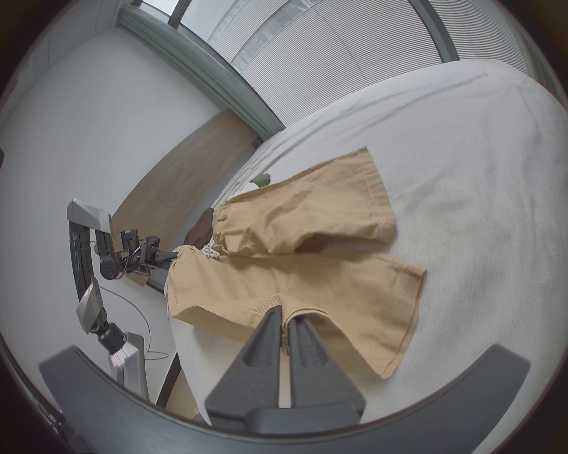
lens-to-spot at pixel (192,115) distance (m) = 0.983
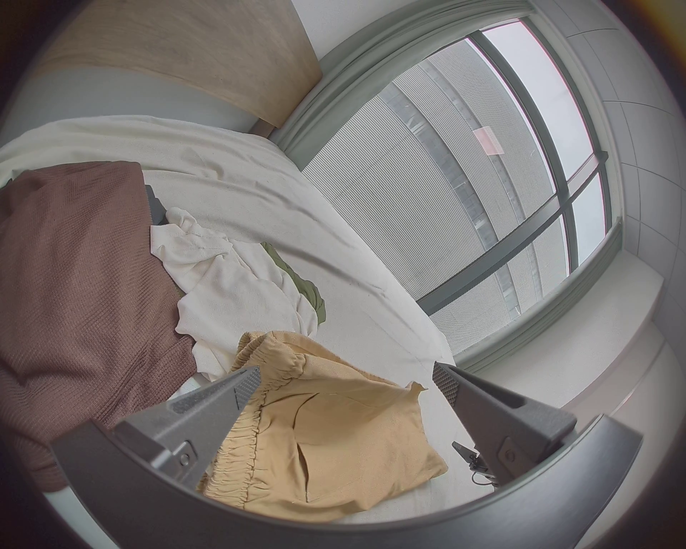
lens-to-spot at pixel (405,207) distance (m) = 1.133
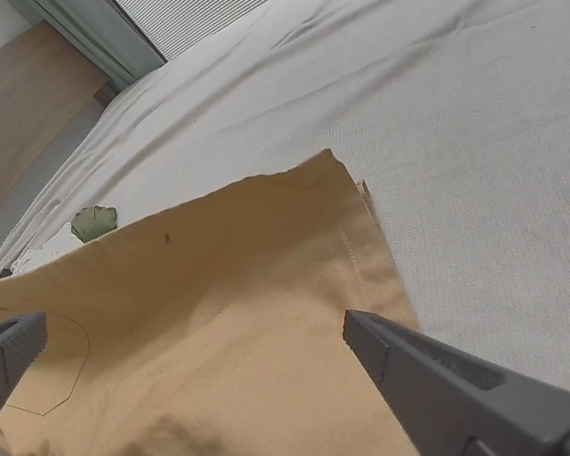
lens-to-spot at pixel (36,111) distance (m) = 0.844
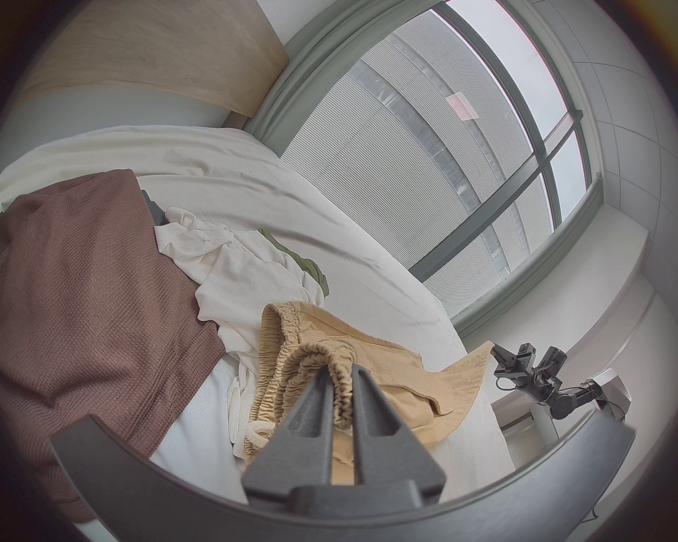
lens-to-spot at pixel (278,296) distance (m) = 0.208
